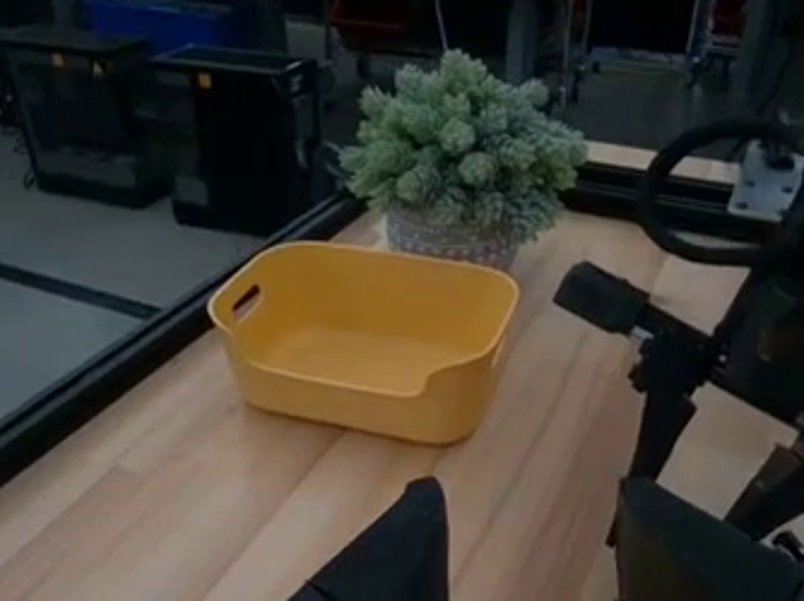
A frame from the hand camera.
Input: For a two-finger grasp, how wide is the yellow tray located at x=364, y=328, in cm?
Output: 15.8 centimetres
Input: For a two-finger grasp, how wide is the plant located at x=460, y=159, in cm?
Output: 9.9 centimetres
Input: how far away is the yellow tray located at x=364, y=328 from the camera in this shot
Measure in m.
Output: 0.480 metres
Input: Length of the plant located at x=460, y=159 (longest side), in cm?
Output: 14.0 centimetres
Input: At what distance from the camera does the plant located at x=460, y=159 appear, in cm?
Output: 46.8 centimetres
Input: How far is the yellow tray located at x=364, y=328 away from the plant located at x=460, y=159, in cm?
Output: 11.7 centimetres
